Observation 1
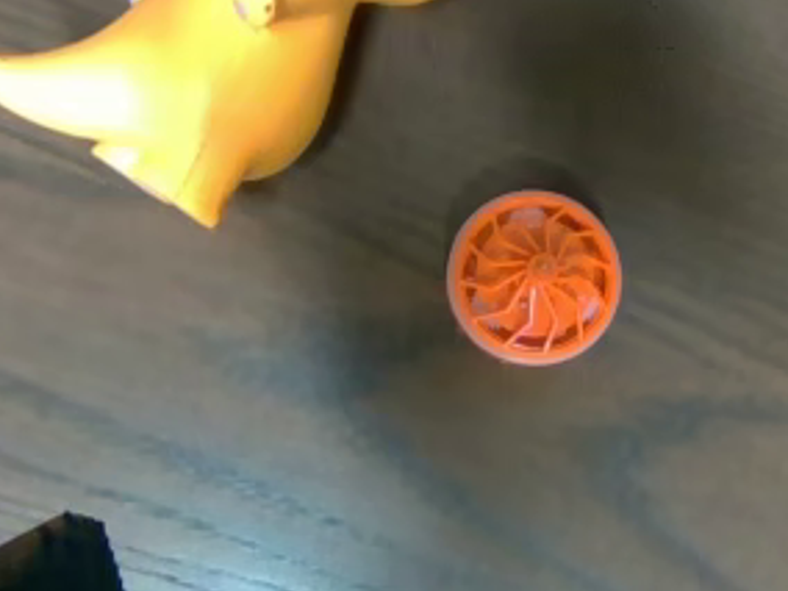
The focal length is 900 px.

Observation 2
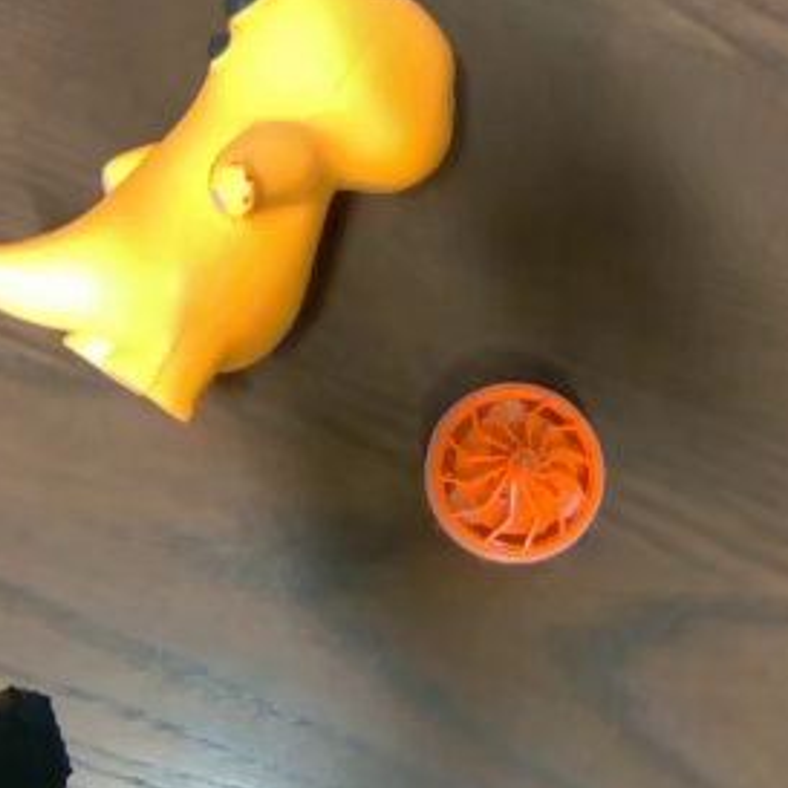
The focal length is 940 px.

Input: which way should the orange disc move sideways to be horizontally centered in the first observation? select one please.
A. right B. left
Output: B
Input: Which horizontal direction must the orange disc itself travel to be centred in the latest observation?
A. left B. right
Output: A
